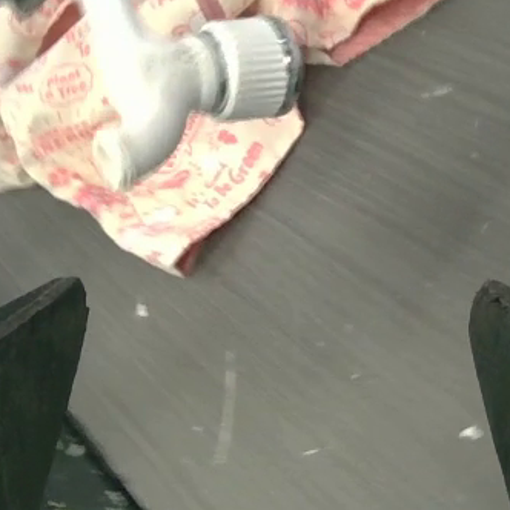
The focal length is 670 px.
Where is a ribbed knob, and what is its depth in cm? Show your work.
Pixel: (258, 51)
Endpoints: (246, 19), (265, 116)
Size in pixels = √((265 − 246)² + (116 − 19)²) = 99 px
Real size ≈ 3.5 cm
Distance from the camera = focal length × real size ÷ size in pixels = 670 × 3.5 ÷ 99 = 23.7 cm
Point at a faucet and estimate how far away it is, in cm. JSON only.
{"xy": [223, 72], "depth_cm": 23.0}
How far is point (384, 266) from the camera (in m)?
0.46
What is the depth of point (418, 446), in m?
0.41
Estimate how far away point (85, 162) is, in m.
0.60
